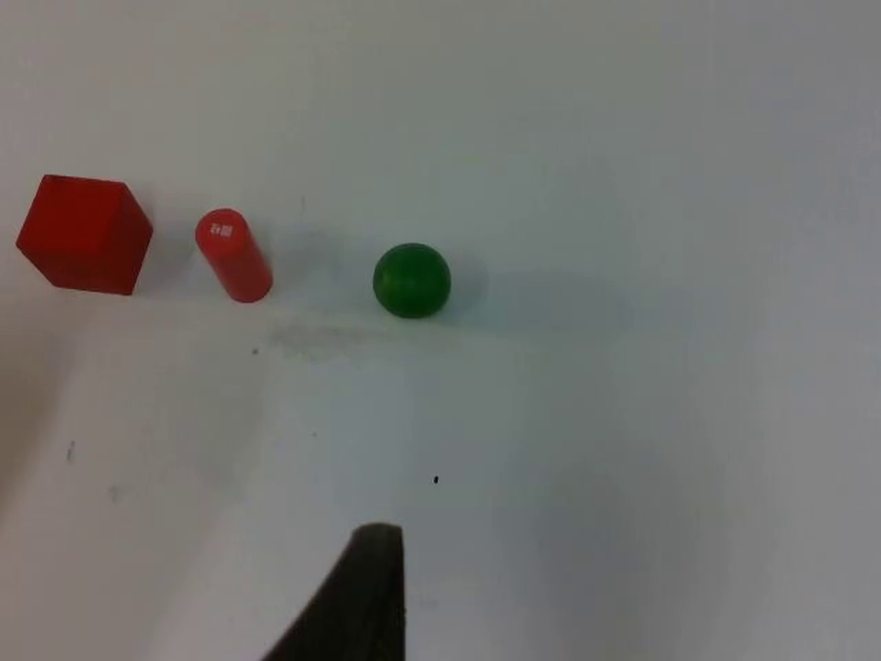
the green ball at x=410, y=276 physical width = 1.7 in
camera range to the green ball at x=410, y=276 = 18.2 in
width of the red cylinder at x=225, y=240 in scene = 1.1 in
